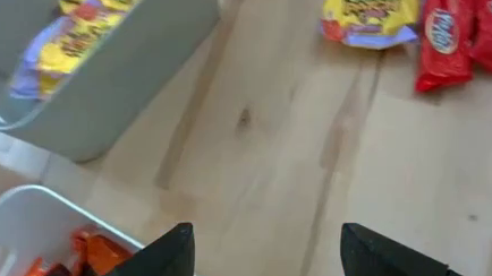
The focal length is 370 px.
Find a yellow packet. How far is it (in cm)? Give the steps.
Pixel: (372, 0)
Endpoints: (323, 6), (418, 15)
Span in pixels = √((418 - 323)² + (15 - 6)²) = 95 px
Actual span ≈ 6.8 cm
Distance from the camera = focal length · actual span / span in pixels = 370 · 6.8 / 95 = 26.5 cm
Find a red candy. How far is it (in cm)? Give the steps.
Pixel: (444, 65)
Endpoints: (424, 33), (470, 36)
Span in pixels = √((470 - 424)² + (36 - 33)²) = 46 px
Actual span ≈ 3.0 cm
Distance from the camera = focal length · actual span / span in pixels = 370 · 3.0 / 46 = 24.1 cm
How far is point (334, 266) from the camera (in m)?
0.228
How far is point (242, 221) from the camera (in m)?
0.247
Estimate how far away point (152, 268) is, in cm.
7.5
